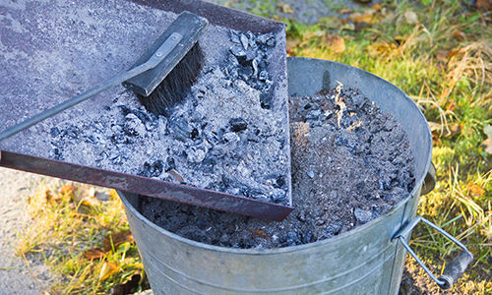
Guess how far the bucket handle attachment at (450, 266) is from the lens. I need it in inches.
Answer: ~26.4 inches
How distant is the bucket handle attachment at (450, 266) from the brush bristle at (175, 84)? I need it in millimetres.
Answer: ~386 millimetres
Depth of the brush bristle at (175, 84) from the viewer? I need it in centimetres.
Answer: ~73.6 centimetres
